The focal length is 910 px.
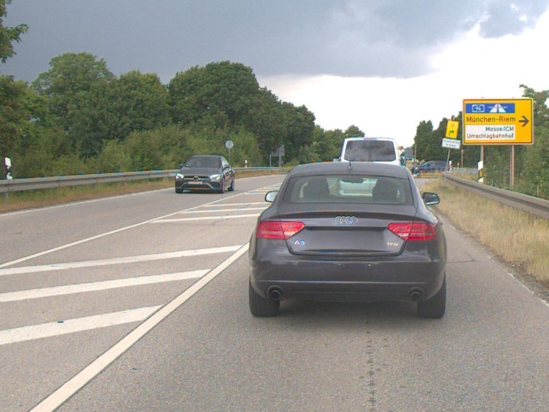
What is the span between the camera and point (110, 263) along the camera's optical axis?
12792 millimetres

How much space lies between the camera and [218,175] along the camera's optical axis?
36.1m

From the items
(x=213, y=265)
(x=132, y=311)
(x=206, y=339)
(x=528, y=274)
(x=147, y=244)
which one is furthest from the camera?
(x=147, y=244)

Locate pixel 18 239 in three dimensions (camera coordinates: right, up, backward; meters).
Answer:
(-4.33, -0.54, -16.18)

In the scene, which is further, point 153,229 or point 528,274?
point 153,229

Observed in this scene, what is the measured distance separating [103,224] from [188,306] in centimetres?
1104

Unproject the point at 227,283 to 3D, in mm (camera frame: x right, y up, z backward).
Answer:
(-544, -867, -10877)

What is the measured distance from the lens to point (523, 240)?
1394 centimetres

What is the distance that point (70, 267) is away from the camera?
12.3 metres

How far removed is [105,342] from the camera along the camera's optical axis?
7.47 m

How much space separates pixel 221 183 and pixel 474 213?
1803 cm

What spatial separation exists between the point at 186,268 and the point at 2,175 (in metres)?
18.7

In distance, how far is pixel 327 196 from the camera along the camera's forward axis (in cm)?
762

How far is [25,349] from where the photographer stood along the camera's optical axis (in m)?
7.31

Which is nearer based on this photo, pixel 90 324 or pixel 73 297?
pixel 90 324

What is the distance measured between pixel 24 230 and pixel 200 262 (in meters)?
6.12

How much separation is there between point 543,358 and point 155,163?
141ft

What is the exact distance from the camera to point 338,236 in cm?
758

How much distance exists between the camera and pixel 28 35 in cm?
2553

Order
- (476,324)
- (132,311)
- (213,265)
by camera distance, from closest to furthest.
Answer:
(476,324) < (132,311) < (213,265)

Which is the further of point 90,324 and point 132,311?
point 132,311

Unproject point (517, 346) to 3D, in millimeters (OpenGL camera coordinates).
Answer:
(1918, -1068, -7110)

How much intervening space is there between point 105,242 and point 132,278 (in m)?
4.75
